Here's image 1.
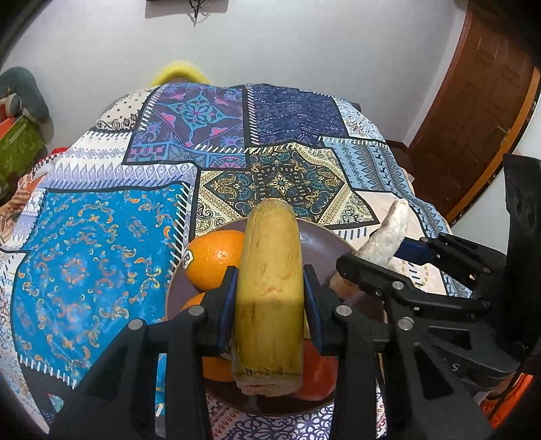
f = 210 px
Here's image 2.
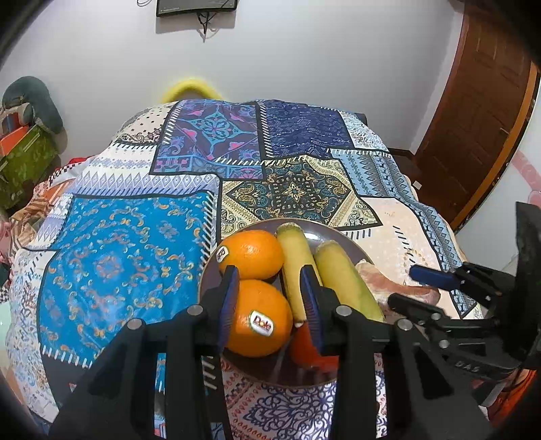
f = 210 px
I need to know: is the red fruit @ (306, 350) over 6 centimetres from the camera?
yes
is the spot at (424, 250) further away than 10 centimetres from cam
yes
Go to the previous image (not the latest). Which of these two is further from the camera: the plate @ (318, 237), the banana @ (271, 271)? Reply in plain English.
I'd go with the plate.
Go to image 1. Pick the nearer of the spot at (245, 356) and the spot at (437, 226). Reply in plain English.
Closer: the spot at (245, 356)
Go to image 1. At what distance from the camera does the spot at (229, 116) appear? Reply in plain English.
35.9 centimetres.
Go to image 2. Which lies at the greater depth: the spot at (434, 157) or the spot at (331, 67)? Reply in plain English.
The spot at (434, 157) is more distant.
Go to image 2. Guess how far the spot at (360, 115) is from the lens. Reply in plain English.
The spot at (360, 115) sits about 119.3 centimetres away.
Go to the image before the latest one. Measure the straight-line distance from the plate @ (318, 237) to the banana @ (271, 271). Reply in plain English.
roughly 13.2 centimetres
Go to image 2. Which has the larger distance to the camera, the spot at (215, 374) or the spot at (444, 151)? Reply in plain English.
The spot at (444, 151) is further.
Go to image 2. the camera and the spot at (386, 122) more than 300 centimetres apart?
no
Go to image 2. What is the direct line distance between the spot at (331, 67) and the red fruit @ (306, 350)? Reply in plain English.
I get 141.1 centimetres.
